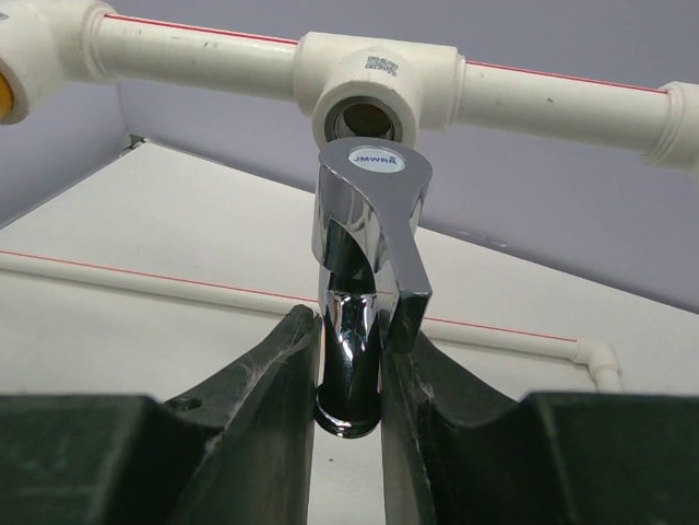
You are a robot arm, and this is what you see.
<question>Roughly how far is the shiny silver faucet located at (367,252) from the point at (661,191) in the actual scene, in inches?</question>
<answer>24.1 inches</answer>
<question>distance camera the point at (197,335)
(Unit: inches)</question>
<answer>21.7 inches</answer>
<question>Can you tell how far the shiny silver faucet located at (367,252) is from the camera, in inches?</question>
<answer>4.4 inches</answer>
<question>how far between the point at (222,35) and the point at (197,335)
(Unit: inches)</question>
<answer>16.5 inches</answer>
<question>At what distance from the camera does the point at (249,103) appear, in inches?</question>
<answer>29.6 inches</answer>
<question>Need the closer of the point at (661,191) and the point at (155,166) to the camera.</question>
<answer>the point at (661,191)</answer>
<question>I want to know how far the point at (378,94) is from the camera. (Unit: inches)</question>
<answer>6.4 inches</answer>
